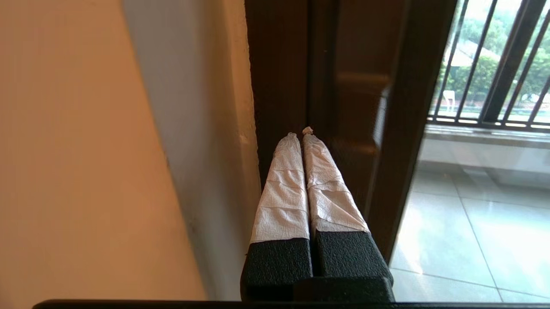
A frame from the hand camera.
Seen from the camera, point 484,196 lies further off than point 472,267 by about 0.43 meters.
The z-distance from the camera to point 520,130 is 1.82 meters.
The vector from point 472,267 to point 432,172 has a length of 0.80 meters.
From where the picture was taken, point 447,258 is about 1.36 meters away.
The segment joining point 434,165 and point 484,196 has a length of 0.34 meters.
